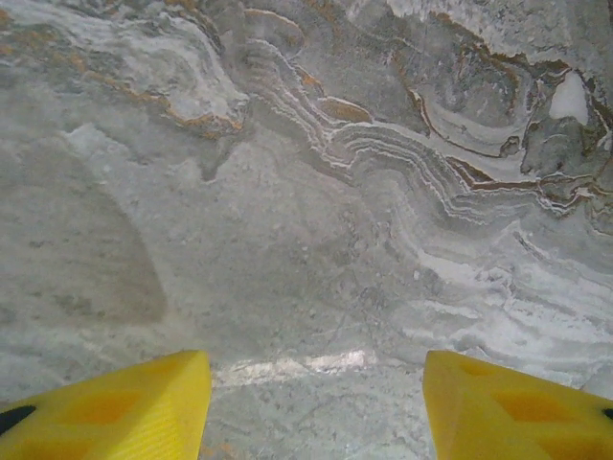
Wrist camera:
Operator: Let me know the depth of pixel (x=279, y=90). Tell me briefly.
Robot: Somewhere near 9.9 centimetres.
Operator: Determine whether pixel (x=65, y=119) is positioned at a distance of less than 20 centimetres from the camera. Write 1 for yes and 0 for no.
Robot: 1
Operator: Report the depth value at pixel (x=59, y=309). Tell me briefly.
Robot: 8.7 centimetres from the camera.
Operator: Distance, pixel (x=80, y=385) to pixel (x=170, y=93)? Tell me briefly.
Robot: About 6.6 centimetres apart.
